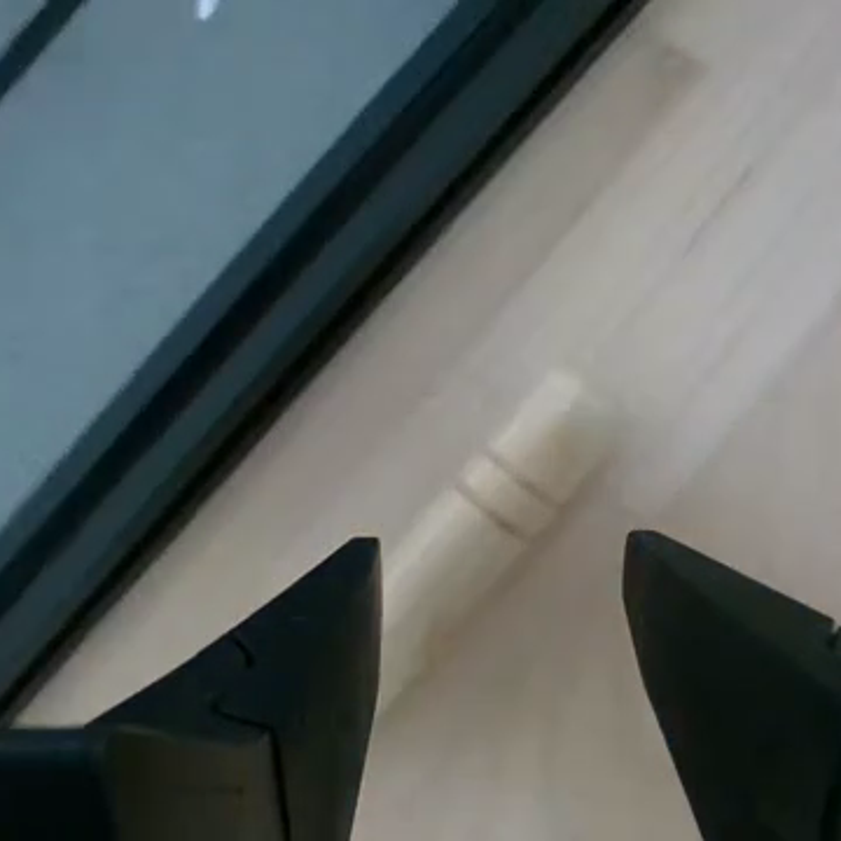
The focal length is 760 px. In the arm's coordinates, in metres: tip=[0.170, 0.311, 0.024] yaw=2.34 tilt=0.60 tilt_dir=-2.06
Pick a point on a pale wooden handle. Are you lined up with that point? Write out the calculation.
Pale wooden handle: at (489, 505)
Where the gripper would land, going straight down: (515, 566)
Gap right in the image ≈ -0.004 m
Gap up in the image ≈ 0.011 m
Image right, in the arm's axes = (cos(yaw), sin(yaw)) = (cos(2.34), sin(2.34)) = (-0.696, 0.718)
Image up, in the arm's axes = (-sin(yaw), cos(yaw)) = (-0.718, -0.696)
Move = gap right × image right + gap up × image up = -0.004 × (-0.696, 0.718) + 0.011 × (-0.718, -0.696) = (-0.005, -0.011) m
New position = tip + move = (0.170, 0.311) + (-0.005, -0.011) = (0.165, 0.300) m
Distance to move = √((-0.005)² + (-0.011)²) = 0.012 m
Lined up (within 0.02 m)? 0.012 < 0.02, so yes
